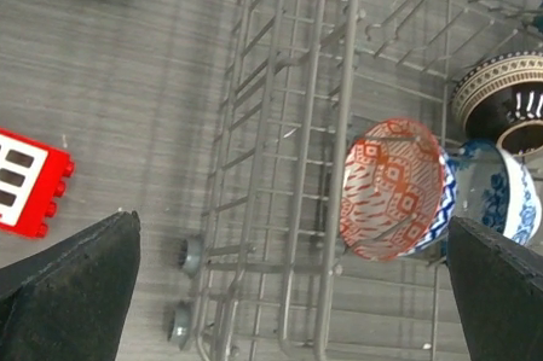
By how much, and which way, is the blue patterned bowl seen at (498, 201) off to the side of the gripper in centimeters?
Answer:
16 cm right
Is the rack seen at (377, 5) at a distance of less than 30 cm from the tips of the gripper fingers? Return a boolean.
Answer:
false
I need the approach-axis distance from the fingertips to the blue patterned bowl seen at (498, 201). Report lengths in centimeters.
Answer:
17 cm
